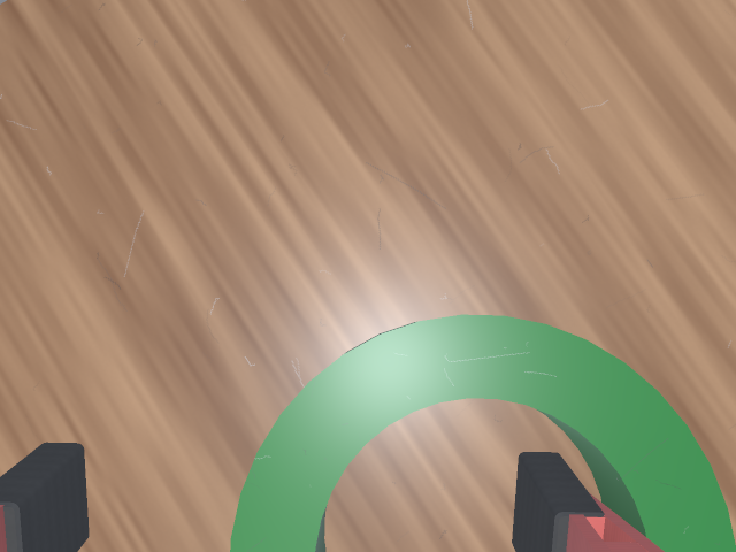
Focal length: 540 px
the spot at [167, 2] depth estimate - 16.2cm
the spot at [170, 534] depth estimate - 14.6cm
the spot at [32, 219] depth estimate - 15.6cm
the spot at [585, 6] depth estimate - 16.0cm
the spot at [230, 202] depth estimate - 15.5cm
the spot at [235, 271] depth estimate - 15.3cm
